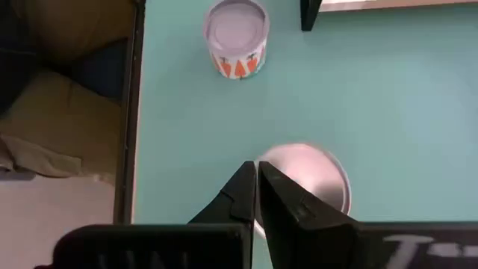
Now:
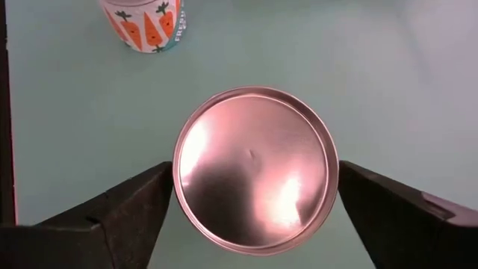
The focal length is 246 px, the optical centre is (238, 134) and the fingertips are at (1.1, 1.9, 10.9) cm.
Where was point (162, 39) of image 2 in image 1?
[245, 72]
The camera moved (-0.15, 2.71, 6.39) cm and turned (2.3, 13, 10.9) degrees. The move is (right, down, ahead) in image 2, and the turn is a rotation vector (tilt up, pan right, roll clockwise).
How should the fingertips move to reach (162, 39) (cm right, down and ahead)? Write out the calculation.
In image 1: (245, 72)
Lens distortion: small
Corrected for the turn = (245, 72) rotated by (-2.3, -13, -10.9) degrees = (178, 86)
Disparity in y = 86 - 39 = 47 px
Pixels from centre = 86 - 134 = -48 px
Depth = (focal length · move down - pixels from centre · move ahead) / disparity = (246 · 2.71 - (-48) · 6.39) / 47 = (666.66 - (-306.72)) / 47 = 973.38 / 47 = 20.7 cm
Right of the camera = (x - centre x) · depth / focal length = (162 - 238) · 20.7 / 246 = -6.4 cm
Down from the camera = (y - centre y) · depth / focal length = (39 - 134) · 20.7 / 246 = -8.0 cm
From the fingertips = (right, down, depth) - fingertips = (-6.4, -8.0, 20.7) - (1.1, 1.9, 10.9) = (-7.5, -9.9, 9.8) cm
If I closed now, would that point be between the fingertips? no
